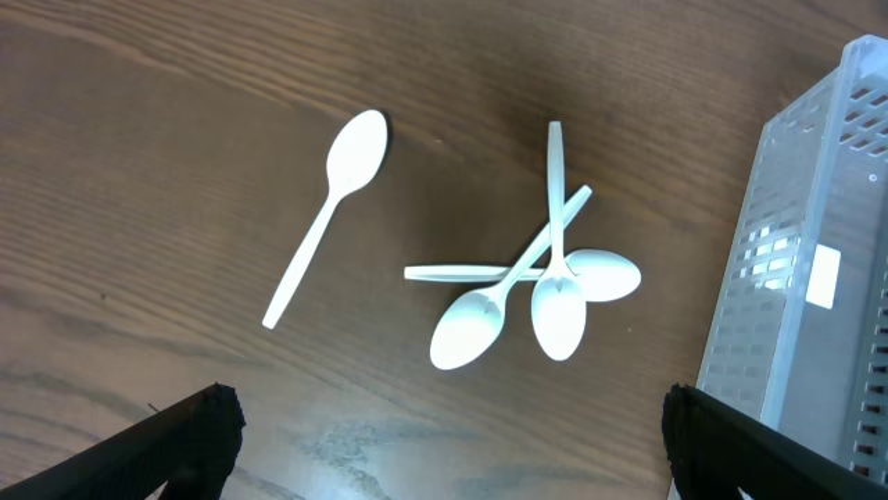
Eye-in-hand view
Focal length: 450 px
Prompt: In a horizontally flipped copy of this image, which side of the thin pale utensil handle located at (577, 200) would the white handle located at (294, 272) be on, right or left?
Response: right

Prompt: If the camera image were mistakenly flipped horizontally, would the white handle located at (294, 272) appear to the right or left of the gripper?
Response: right

